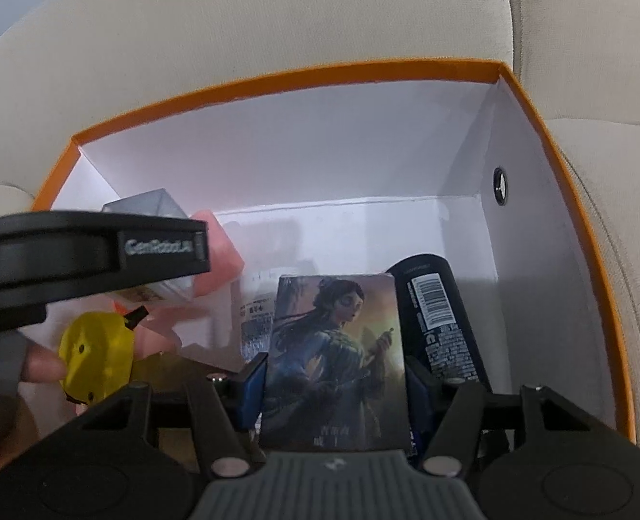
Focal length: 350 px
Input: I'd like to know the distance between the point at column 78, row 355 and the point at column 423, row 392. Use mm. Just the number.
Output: 180
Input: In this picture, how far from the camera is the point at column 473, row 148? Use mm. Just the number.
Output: 197
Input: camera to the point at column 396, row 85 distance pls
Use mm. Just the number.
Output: 169
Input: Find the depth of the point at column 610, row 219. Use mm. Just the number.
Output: 220
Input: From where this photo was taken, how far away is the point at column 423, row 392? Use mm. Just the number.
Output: 95
